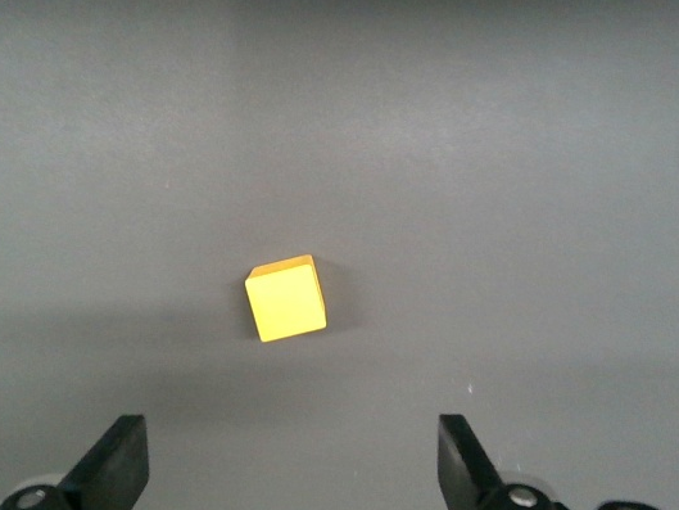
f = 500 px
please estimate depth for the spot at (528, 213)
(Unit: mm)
Depth: 420 mm.
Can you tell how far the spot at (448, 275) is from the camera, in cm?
Around 42.3 cm.
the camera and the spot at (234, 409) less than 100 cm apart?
yes
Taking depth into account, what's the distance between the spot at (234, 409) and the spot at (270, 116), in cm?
roughly 25.0 cm
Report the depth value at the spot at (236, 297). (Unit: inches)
Close to 16.3 in.
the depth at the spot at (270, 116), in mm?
I'd estimate 396 mm.
